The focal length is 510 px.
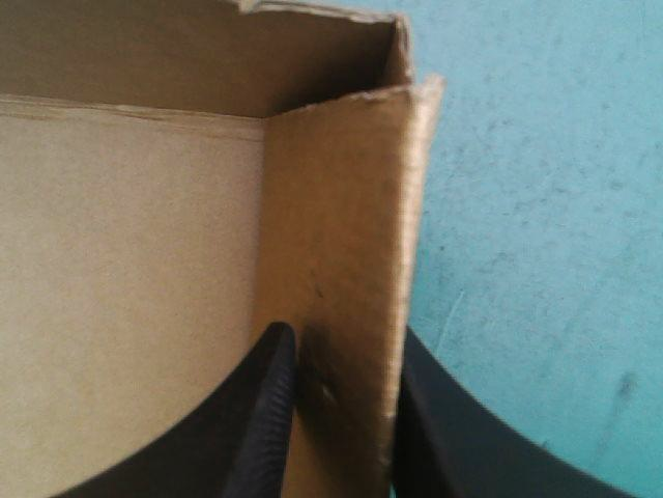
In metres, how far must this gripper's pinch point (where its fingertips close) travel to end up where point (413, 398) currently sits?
0.038

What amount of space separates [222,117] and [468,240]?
0.324ft

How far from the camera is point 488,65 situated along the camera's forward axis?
18.1 cm

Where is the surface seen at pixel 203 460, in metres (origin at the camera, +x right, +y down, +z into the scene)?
(-0.017, 0.031, 0.067)

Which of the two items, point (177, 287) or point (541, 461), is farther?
point (177, 287)

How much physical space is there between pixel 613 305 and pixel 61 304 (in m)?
0.203

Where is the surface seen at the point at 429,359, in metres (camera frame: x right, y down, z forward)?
(0.019, 0.026, 0.099)

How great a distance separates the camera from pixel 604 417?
0.195 m

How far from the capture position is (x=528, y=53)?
18.1cm

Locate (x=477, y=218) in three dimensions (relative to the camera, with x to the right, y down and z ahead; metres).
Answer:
(0.054, -0.002, 0.187)

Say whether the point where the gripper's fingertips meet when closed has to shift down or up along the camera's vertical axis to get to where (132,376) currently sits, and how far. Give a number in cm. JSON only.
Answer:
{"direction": "down", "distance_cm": 2.4}

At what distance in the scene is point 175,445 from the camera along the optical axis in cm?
7.1

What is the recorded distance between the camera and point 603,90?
18.2 centimetres

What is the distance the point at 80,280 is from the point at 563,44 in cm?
19.2

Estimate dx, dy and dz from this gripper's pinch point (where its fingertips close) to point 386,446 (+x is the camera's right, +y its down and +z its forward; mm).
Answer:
(9, 8, -29)

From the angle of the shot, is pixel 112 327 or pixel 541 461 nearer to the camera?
pixel 541 461

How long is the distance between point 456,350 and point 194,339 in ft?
0.321

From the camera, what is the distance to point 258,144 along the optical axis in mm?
181

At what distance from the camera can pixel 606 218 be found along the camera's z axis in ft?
0.613

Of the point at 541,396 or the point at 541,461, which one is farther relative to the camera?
the point at 541,396

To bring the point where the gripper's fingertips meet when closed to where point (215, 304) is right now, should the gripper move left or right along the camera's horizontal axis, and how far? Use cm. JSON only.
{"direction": "left", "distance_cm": 4.4}

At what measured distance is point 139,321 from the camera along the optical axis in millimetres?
191

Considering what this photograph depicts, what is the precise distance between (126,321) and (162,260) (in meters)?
0.027

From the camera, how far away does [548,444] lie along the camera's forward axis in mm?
196

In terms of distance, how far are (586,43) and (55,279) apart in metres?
0.208
